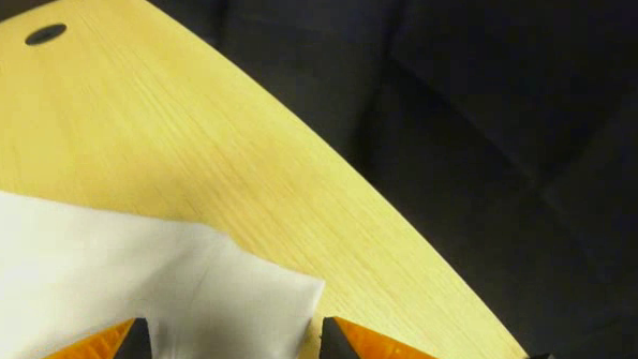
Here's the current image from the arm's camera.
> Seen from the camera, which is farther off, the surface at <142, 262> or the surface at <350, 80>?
The surface at <350, 80>.
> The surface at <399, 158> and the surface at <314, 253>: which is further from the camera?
The surface at <399, 158>.
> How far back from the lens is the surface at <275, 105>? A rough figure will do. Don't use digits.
Twenty-six centimetres.
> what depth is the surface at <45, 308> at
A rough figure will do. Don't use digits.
Twelve centimetres.
